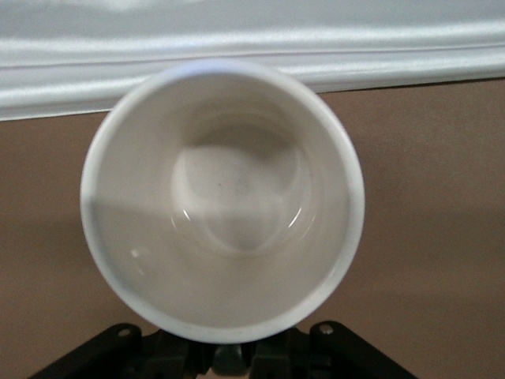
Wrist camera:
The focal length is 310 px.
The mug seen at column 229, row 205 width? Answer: about 10cm
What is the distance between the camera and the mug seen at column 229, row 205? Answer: about 18cm
